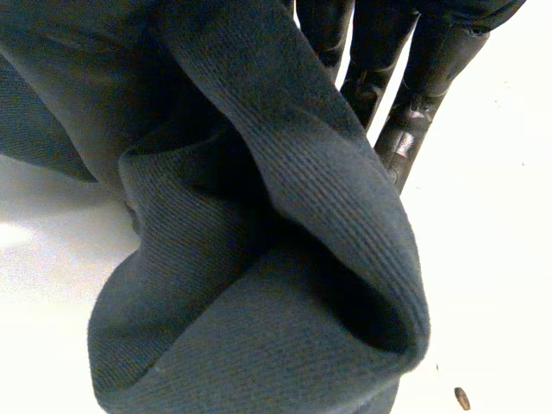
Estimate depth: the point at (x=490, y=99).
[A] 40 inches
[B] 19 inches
B
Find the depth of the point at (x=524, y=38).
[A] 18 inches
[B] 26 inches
A
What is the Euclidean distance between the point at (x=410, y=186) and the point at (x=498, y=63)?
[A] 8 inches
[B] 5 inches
A
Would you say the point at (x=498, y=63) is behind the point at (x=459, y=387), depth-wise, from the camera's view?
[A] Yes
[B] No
A
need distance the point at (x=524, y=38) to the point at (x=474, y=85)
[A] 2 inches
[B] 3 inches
B
